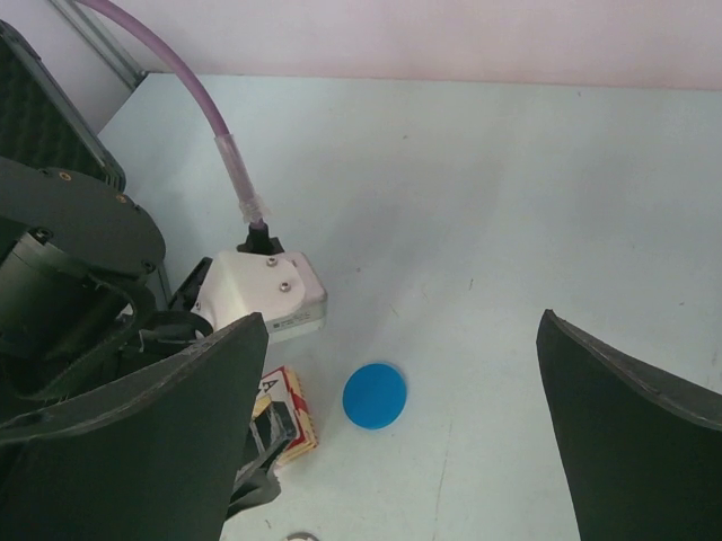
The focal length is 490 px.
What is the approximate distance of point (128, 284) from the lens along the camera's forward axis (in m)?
0.190

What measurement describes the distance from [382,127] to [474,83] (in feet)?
0.356

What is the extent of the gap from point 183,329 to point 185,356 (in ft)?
0.560

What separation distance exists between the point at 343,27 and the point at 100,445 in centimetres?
55.9

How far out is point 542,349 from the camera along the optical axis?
140mm

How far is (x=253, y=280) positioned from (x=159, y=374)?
0.148m

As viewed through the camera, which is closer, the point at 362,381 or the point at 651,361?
the point at 651,361

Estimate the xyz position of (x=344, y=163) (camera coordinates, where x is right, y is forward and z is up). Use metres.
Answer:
(-0.016, 0.521, 0.113)

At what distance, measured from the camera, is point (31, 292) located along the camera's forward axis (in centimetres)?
17.9

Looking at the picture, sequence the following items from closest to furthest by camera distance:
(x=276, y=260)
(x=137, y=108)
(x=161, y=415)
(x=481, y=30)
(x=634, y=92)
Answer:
1. (x=161, y=415)
2. (x=276, y=260)
3. (x=634, y=92)
4. (x=481, y=30)
5. (x=137, y=108)

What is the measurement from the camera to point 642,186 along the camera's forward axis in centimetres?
37.7

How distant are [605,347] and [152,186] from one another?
618mm

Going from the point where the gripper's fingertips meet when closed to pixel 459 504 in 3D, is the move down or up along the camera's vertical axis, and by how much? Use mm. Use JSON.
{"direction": "down", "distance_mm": 136}

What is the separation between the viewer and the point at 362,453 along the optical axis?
0.354 m

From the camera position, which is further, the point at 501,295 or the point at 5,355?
the point at 501,295

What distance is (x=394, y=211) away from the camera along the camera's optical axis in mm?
462

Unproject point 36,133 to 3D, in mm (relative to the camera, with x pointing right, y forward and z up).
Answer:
(-346, 550, 147)

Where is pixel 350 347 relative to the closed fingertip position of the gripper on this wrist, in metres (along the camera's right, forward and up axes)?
(-0.020, 0.254, -0.047)

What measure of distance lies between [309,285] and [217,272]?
1.92 inches

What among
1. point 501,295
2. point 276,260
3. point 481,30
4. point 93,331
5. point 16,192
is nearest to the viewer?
point 16,192

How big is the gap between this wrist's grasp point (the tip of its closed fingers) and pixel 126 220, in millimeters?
125

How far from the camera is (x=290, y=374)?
393mm

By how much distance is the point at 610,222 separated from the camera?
1.220 ft

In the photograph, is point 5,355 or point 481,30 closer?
point 5,355

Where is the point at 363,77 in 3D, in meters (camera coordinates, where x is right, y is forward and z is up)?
(0.004, 0.592, 0.235)

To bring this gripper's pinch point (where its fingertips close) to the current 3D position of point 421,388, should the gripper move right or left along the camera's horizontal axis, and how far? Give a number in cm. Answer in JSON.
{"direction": "right", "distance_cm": 3.4}

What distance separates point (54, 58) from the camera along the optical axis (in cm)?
75.7
